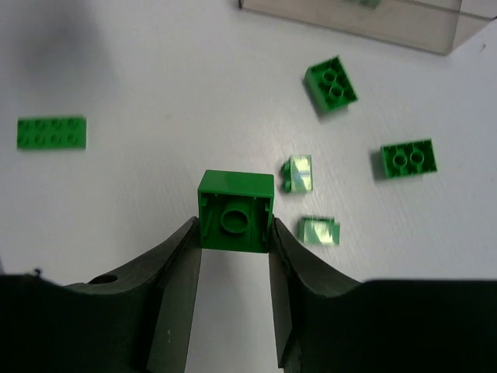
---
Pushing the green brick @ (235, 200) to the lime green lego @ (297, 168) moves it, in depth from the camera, farther
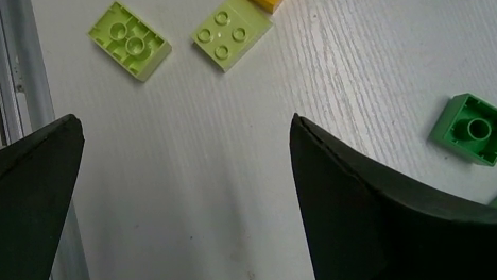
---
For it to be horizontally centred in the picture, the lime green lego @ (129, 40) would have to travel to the right.
